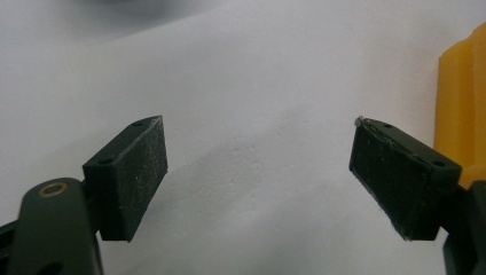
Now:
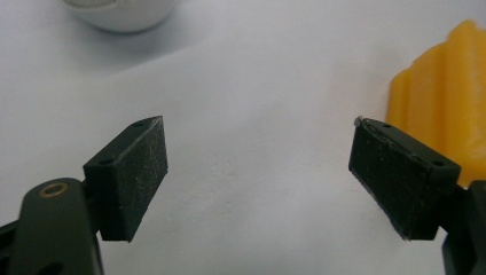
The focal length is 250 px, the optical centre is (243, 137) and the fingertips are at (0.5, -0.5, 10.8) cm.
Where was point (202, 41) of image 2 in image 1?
[216, 9]
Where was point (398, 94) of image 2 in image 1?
[452, 72]
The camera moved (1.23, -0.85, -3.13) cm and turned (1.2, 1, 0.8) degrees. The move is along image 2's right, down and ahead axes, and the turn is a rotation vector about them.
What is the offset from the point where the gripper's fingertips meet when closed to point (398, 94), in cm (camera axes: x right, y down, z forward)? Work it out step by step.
Match in image 1: (452, 72)
Lens distortion: small
With the camera's turn undone = (452, 72) rotated by (-1.2, -1, -0.8) degrees = (443, 76)
Shift in x = 443 - 398 = 45 px
Pixels from centre = 443 - 243 = 200 px
Depth = (focal length * move right - pixels from centre * move ahead) / shift = (250 * 1.23 - 200 * (-3.13)) / 45 = (307.5 - (-626)) / 45 = 933.5 / 45 = 20.7 cm
Right of the camera ≈ 13.0 cm
Down from the camera ≈ -3.6 cm
Offset = (right, down, depth) - fingertips = (13.0, -3.6, 20.7) - (0.5, -0.5, 10.8) = (12.5, -3.1, 9.9) cm
If I closed now, would that point be between the fingertips? no
